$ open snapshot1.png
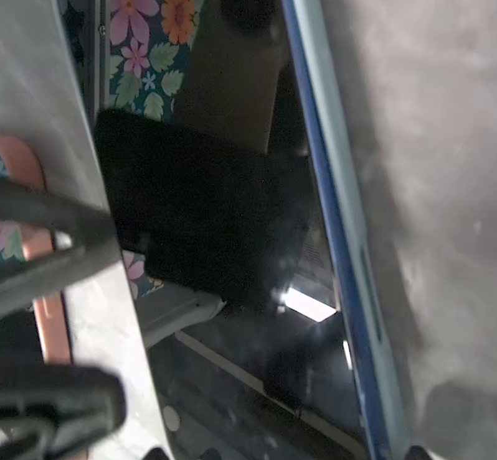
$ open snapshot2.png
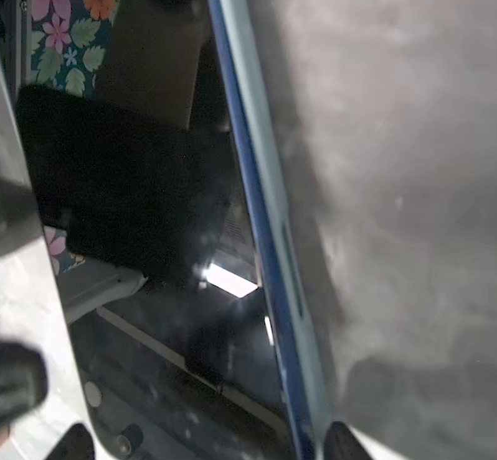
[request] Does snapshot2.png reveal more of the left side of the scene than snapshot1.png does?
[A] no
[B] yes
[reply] [A] no
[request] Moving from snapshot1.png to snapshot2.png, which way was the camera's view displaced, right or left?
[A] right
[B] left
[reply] [A] right
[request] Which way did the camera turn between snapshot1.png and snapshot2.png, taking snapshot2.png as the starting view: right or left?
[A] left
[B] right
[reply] [A] left
